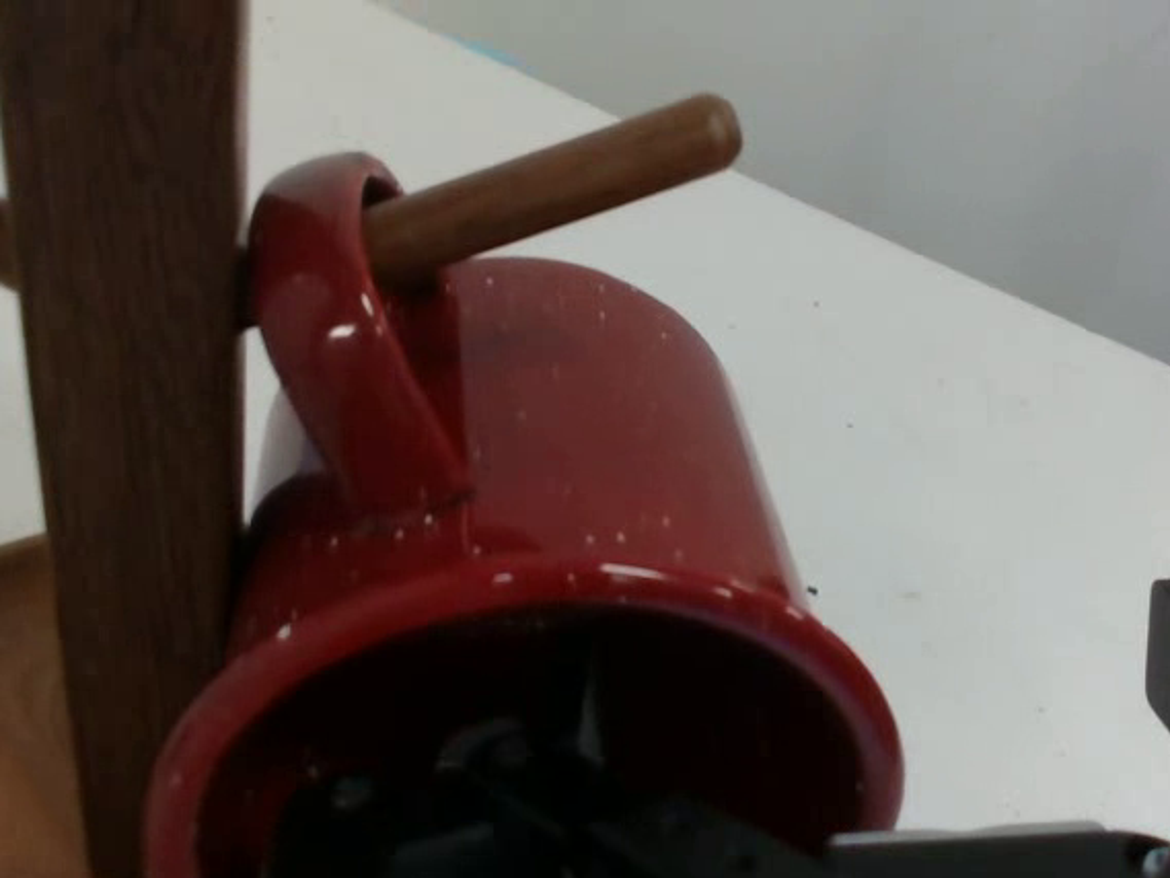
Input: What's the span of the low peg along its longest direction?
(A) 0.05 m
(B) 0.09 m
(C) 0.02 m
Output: (A)
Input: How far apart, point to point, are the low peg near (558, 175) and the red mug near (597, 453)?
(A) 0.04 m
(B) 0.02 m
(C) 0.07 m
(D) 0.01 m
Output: (A)
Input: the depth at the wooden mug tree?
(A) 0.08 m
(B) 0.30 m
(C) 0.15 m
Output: (C)
